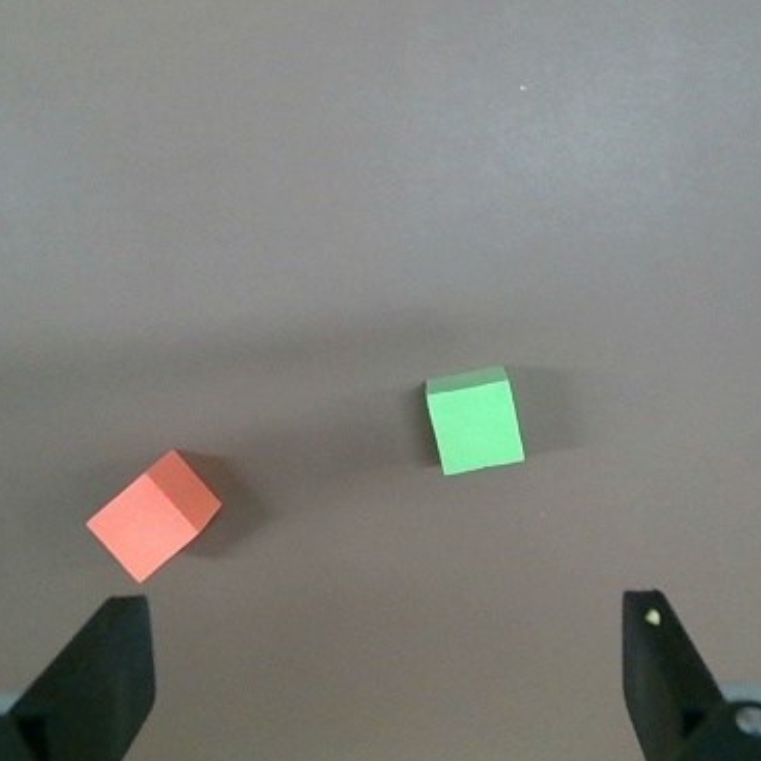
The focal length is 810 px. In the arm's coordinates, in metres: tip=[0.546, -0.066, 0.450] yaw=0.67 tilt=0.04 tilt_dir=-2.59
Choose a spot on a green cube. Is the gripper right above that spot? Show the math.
Green cube: at (475, 421)
Where the gripper would land: (448, 324)
Error right in the image ~ 0.020 m
Error up in the image ~ -0.062 m
Image right, in the arm's axes = (cos(yaw), sin(yaw)) = (cos(0.67), sin(0.67)) = (0.784, 0.621)
Image up, in the arm's axes = (-sin(yaw), cos(yaw)) = (-0.621, 0.784)
Move = error right * image right + error up * image up = 0.020 * (0.784, 0.621) + (-0.062) * (-0.621, 0.784) = (0.054, -0.036) m
Goal = tip + move = (0.546, -0.066) + (0.054, -0.036) = (0.600, -0.102) m
Length of the move = sqrt(0.054**2 + (-0.036)**2) = 0.065 m
Lined up (within 0.02 m)? 0.065 >= 0.02, so no
